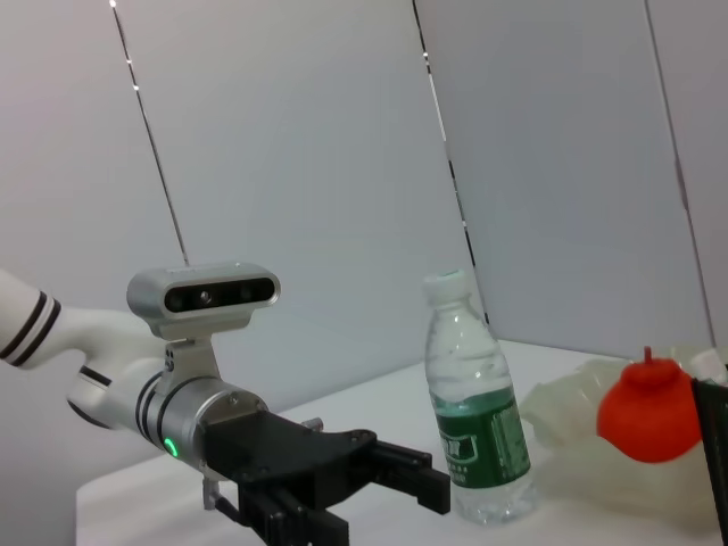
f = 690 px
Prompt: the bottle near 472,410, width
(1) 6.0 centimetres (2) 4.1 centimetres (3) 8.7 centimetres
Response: 1

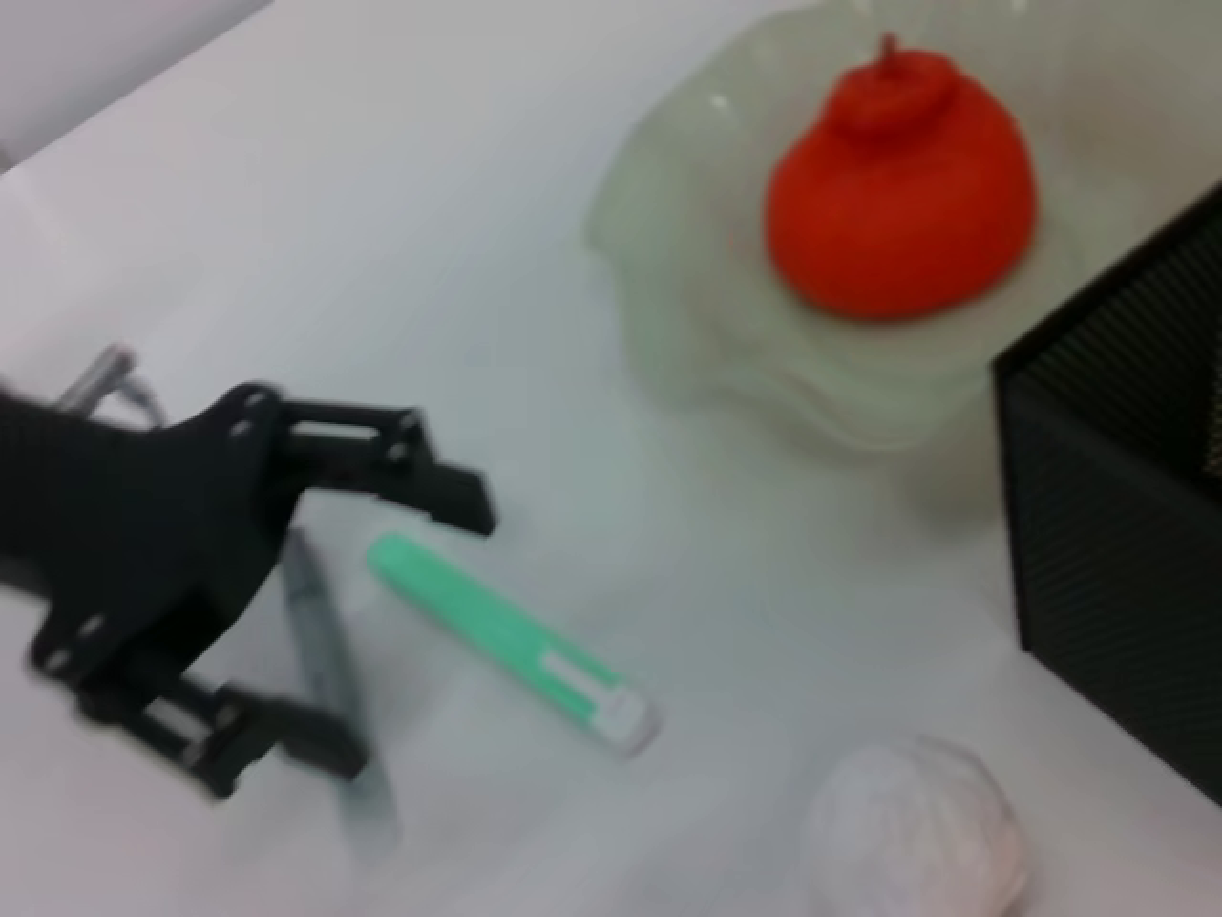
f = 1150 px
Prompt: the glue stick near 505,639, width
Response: 1.7 centimetres

